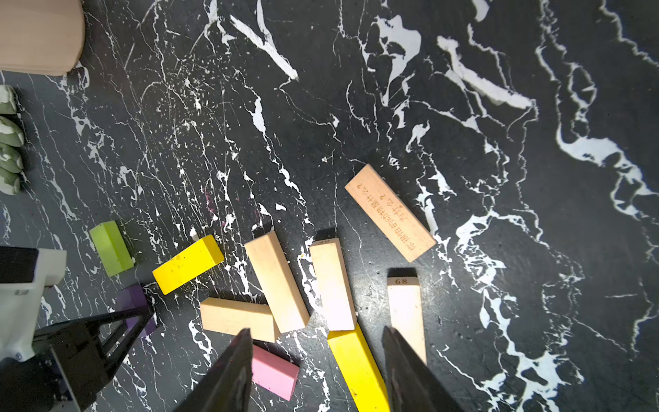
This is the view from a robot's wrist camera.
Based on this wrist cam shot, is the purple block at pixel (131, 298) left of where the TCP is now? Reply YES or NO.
YES.

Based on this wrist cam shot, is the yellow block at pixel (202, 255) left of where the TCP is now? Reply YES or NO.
YES.

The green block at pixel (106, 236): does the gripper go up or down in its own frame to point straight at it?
down

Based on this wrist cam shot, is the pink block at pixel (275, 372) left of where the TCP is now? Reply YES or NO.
YES.

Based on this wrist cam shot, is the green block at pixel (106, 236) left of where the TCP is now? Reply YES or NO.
YES.

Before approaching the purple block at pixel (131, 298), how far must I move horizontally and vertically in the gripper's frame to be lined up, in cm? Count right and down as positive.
-23.2, +12.9

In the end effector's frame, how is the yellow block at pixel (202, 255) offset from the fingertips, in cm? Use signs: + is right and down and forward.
-12.3, +5.9, +13.0

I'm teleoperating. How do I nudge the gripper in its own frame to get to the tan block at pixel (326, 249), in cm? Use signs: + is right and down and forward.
+0.4, +2.9, +9.9

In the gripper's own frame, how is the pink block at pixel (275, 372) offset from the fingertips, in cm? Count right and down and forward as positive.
-4.6, +15.7, +7.8

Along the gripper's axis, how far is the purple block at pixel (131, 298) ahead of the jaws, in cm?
14.1

